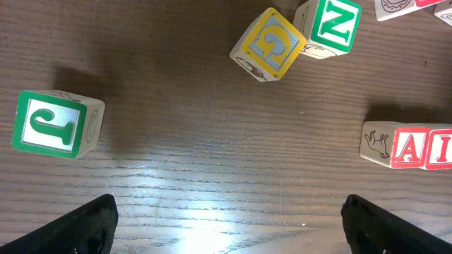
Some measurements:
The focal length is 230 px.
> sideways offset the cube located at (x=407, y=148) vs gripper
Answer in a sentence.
Centering the tool tip on the cube located at (x=407, y=148) calls for a sideways translation of 12.9 cm right.
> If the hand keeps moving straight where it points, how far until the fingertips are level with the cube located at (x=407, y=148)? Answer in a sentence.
Ignoring sideways offset, the cube located at (x=407, y=148) is ahead of the fingertips along the approach axis by 6.8 cm.
